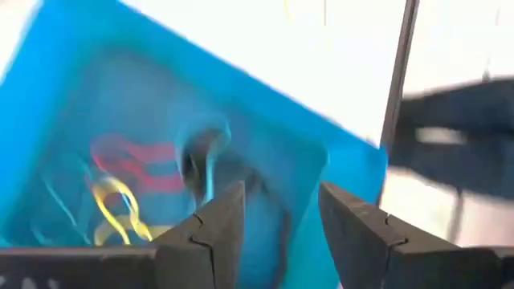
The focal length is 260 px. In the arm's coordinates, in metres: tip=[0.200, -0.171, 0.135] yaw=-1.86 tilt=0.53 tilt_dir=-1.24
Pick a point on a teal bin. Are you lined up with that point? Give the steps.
Teal bin: pixel (265, 89)
Where the gripper would land: (211, 164)
Error right in the picture ~ 0.029 m
Error up in the picture ~ 0.057 m
Picture right, in the arm's axes = (cos(yaw), sin(yaw)) = (cos(-1.86), sin(-1.86)) = (-0.285, -0.958)
Picture up, in the arm's axes = (-sin(yaw), cos(yaw)) = (0.958, -0.285)
Move = error right * picture right + error up * picture up = 0.029 * (-0.285, -0.958) + 0.057 * (0.958, -0.285) = (0.046, -0.044) m
New position = tip + move = (0.200, -0.171) + (0.046, -0.044) = (0.246, -0.215) m
Length of the move = sqrt(0.046**2 + (-0.044)**2) = 0.064 m
Lined up (within 0.02 m)? 0.064 >= 0.02, so no
